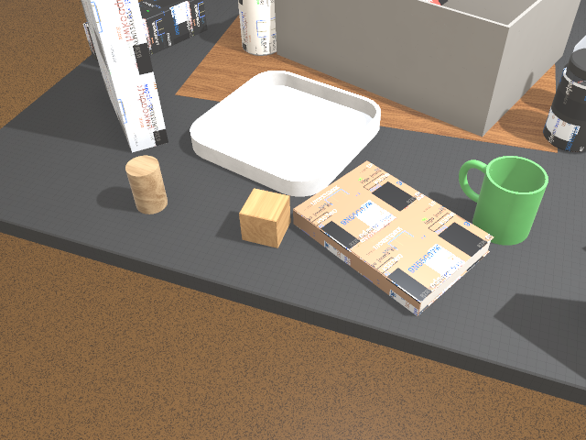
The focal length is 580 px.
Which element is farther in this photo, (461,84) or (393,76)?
(393,76)

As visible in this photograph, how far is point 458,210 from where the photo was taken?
748mm

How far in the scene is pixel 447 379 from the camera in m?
1.26

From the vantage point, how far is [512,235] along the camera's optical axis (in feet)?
2.27

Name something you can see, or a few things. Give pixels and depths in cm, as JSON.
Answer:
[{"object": "book", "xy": [393, 235], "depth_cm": 68.4}, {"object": "tray", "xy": [287, 132], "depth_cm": 87.1}, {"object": "block", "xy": [265, 217], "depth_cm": 68.0}, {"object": "cylinder", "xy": [146, 184], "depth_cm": 72.3}]

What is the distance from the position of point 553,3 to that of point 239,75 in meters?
0.50

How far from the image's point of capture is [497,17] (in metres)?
1.05

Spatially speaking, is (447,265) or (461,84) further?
(461,84)

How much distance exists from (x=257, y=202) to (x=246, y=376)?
0.68 meters

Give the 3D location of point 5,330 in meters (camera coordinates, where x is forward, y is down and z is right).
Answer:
(1.375, 0.260, -0.677)

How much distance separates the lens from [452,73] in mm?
829

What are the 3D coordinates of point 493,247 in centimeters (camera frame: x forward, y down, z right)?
(70.0, 3.4, 24.1)

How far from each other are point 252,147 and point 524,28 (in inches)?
15.96

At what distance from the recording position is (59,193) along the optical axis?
0.79 metres

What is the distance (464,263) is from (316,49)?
48.9 cm

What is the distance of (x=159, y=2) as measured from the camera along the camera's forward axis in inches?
41.64

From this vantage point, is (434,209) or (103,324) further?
(103,324)

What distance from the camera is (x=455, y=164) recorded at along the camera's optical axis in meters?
0.81
